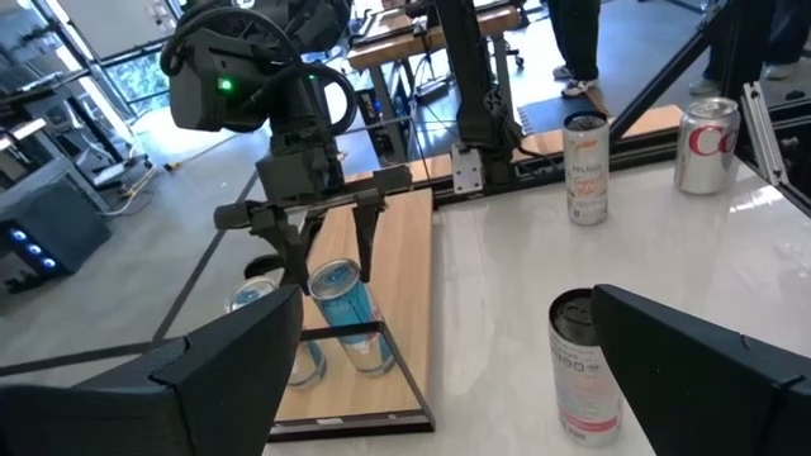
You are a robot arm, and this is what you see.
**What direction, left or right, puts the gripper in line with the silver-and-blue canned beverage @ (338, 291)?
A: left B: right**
A

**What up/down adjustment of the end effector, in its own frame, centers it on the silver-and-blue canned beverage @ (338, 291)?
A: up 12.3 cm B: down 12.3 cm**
B

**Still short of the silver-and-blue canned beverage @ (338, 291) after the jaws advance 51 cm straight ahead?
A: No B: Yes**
A

